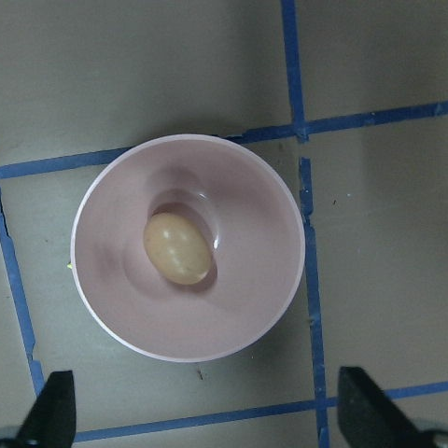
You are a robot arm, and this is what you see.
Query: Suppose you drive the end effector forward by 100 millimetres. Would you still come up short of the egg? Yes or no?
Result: yes
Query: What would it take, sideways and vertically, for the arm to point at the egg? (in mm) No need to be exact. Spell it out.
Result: eight millimetres left, twenty-five millimetres up
